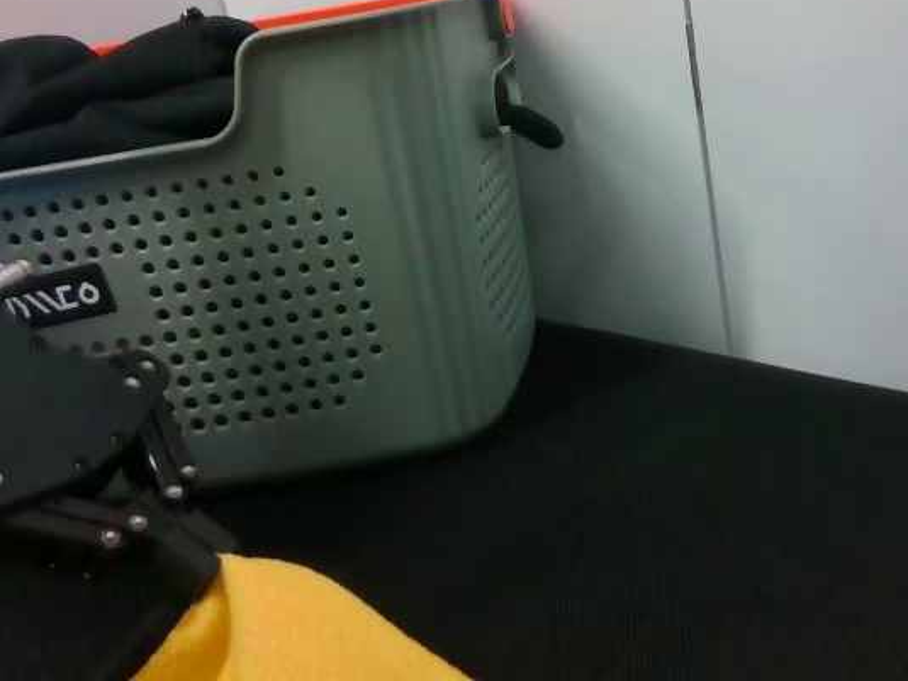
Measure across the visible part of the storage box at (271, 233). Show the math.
True size ≈ 18.0 cm
Edges: (237, 54), (317, 468)
Size in the image = sqrt((317 - 237)^2 + (468 - 54)^2) = 422 px
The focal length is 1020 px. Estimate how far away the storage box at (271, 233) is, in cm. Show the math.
Depth = focal length * true size / size in the image = 1020 * 18.0 / 422 = 43.5 cm
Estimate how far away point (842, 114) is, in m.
0.433
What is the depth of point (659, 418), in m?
0.463
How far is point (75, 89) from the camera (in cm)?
41.6
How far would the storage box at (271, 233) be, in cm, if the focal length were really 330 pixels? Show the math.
Depth = focal length * true size / size in the image = 330 * 18.0 / 422 = 14.1 cm
